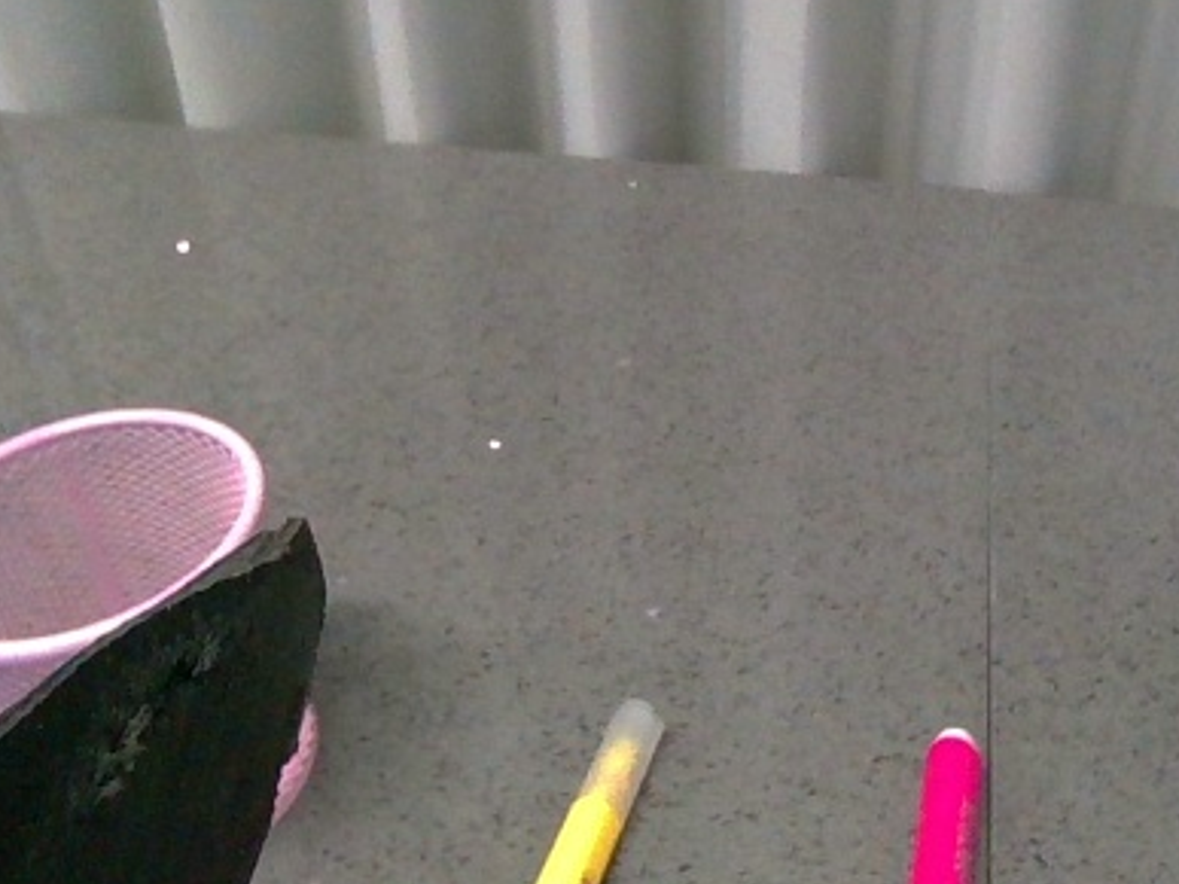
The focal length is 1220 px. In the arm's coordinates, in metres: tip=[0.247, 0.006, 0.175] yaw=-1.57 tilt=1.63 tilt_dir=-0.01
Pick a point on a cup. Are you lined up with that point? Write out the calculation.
Cup: pixel (56, 534)
Where the gripper would land if it went straight down: below the picture
Error right in the picture ~ -0.193 m
Error up in the picture ~ 0.191 m
Picture right, in the arm's axes = (cos(yaw), sin(yaw)) = (cos(-1.57), sin(-1.57)) = (0.001, -1.000)
Picture up, in the arm's axes = (-sin(yaw), cos(yaw)) = (1.000, 0.001)
Move = error right * picture right + error up * picture up = -0.193 * (0.001, -1.000) + 0.191 * (1.000, 0.001) = (0.191, 0.193) m
New position = tip + move = (0.247, 0.006) + (0.191, 0.193) = (0.438, 0.199) m
Length of the move = sqrt(0.191**2 + 0.193**2) = 0.272 m
Lined up (within 0.02 m)? 0.272 >= 0.02, so no
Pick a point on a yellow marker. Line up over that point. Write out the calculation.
Yellow marker: pixel (559, 882)
Where the gripper would land if it went straight down: below the picture
Error right in the picture ~ -0.053 m
Error up in the picture ~ 0.131 m
Picture right, in the arm's axes = (cos(yaw), sin(yaw)) = (cos(-1.57), sin(-1.57)) = (0.001, -1.000)
Picture up, in the arm's axes = (-sin(yaw), cos(yaw)) = (1.000, 0.001)
Move = error right * picture right + error up * picture up = -0.053 * (0.001, -1.000) + 0.131 * (1.000, 0.001) = (0.131, 0.053) m
New position = tip + move = (0.247, 0.006) + (0.131, 0.053) = (0.378, 0.059) m
Length of the move = sqrt(0.131**2 + 0.053**2) = 0.141 m
Lined up before moving (within 0.02 m)? 0.141 >= 0.02, so no
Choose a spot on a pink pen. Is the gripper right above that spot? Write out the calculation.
Pink pen: pixel (945, 882)
Where the gripper would land if it went straight down: below the picture
Error right in the picture ~ 0.046 m
Error up in the picture ~ 0.134 m
Picture right, in the arm's axes = (cos(yaw), sin(yaw)) = (cos(-1.57), sin(-1.57)) = (0.001, -1.000)
Picture up, in the arm's axes = (-sin(yaw), cos(yaw)) = (1.000, 0.001)
Move = error right * picture right + error up * picture up = 0.046 * (0.001, -1.000) + 0.134 * (1.000, 0.001) = (0.134, -0.046) m
New position = tip + move = (0.247, 0.006) + (0.134, -0.046) = (0.381, -0.040) m
Length of the move = sqrt(0.134**2 + (-0.046)**2) = 0.142 m
Lined up (within 0.02 m)? 0.142 >= 0.02, so no
